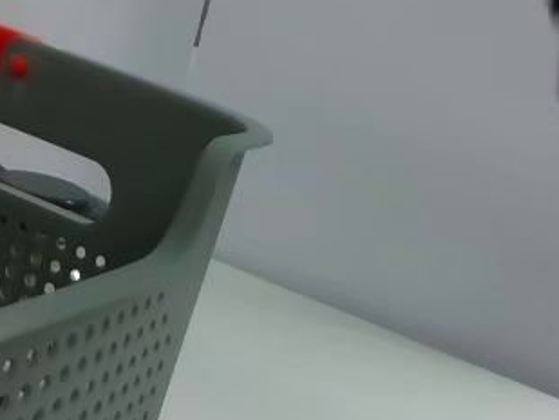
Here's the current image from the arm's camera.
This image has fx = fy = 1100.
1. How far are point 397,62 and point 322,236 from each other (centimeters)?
approx 15.4 cm
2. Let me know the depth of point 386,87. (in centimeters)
Depth: 90.3 cm.
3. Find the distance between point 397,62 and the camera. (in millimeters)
It's 898 mm away.
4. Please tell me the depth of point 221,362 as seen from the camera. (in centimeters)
Looks like 71.1 cm.
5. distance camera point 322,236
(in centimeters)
Around 93.6 cm.
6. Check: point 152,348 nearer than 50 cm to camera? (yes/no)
yes
